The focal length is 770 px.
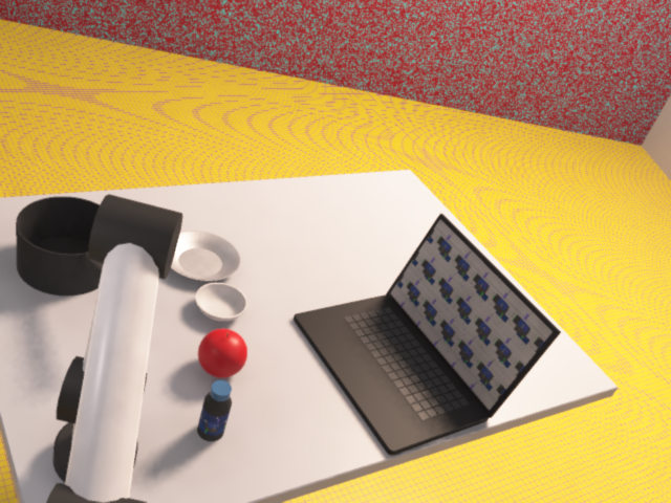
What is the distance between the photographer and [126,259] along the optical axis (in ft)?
2.991

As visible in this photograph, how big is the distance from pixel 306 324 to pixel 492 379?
351 mm

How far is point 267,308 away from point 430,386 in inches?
13.21

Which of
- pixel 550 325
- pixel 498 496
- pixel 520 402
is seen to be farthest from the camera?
pixel 498 496

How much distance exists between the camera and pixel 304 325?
142.5cm

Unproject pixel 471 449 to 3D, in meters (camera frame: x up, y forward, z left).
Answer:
(-0.632, 2.453, -0.434)

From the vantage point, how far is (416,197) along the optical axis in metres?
1.930

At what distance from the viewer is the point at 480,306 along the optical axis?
139.6 centimetres

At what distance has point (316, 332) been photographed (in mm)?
1417

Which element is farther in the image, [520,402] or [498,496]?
[498,496]

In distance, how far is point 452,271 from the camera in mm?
1449

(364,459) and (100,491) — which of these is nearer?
(100,491)

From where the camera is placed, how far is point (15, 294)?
131.0cm

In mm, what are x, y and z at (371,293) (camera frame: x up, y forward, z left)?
(-87, 1572, -74)

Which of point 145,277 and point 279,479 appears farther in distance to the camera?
point 279,479

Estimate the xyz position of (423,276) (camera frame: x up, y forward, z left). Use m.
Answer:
(-0.048, 1.499, -0.171)

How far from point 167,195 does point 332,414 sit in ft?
2.126

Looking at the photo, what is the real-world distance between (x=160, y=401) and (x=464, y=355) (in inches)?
21.79

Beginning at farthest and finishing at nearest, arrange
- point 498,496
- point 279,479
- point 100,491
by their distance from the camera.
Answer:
1. point 498,496
2. point 279,479
3. point 100,491

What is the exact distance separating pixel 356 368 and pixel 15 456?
1.892ft

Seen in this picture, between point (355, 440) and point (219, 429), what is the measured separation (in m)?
0.232

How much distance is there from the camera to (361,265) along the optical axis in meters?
1.640

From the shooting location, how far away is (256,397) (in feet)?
4.171
